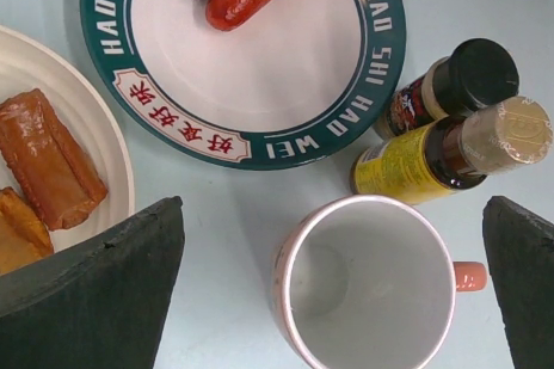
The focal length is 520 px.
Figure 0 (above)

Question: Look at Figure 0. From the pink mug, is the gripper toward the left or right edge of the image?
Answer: left

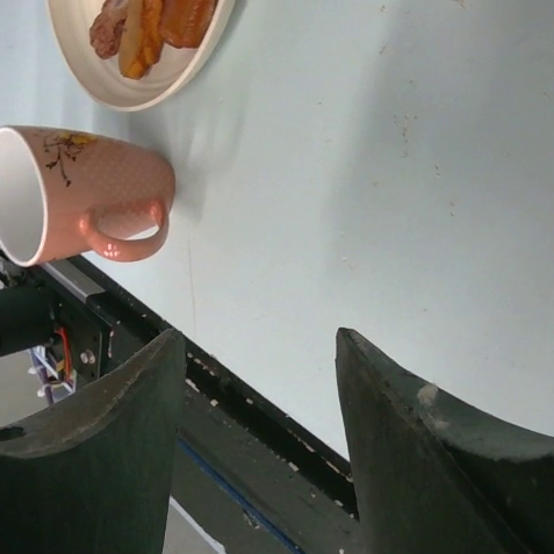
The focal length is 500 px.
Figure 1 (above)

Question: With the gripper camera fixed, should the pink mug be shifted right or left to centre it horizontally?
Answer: right

